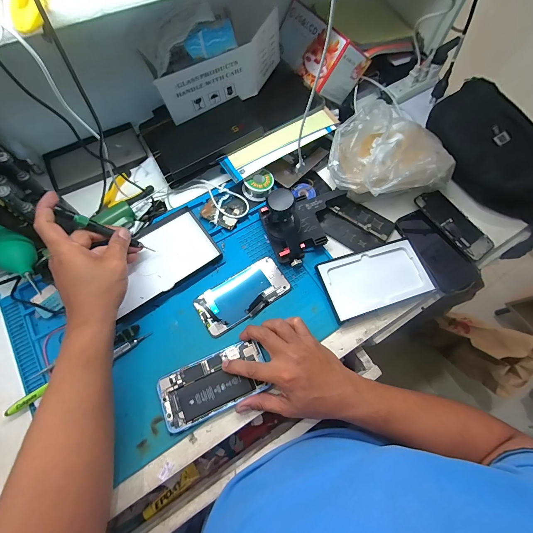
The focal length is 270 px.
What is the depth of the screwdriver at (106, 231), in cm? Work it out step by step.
Edges: (55, 207), (155, 251)
Real size parallel to the image plane: about 15.6 cm
Apparent size = sqrt((155 - 55)^2 + (251 - 207)^2) = 109 px
Depth = focal length * real size / apparent size = 270 * 15.6 / 109 = 38.6 cm
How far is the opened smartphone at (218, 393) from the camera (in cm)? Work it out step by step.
Edges: (161, 407), (263, 359)
Real size parallel to the image plane: about 15.7 cm
Apparent size = sqrt((263 - 161)^2 + (407 - 359)^2) = 113 px
Depth = focal length * real size / apparent size = 270 * 15.7 / 113 = 37.5 cm
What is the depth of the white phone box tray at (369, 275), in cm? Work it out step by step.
Edges: (328, 295), (421, 262)
Real size parallel to the image plane: about 15.9 cm
Apparent size = sqrt((421 - 328)^2 + (295 - 262)^2) = 99 px
Depth = focal length * real size / apparent size = 270 * 15.9 / 99 = 43.4 cm
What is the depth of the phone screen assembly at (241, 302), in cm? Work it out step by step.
Edges: (201, 320), (282, 273)
Real size parallel to the image plane: about 14.6 cm
Apparent size = sqrt((282 - 201)^2 + (320 - 273)^2) = 94 px
Depth = focal length * real size / apparent size = 270 * 14.6 / 94 = 41.9 cm
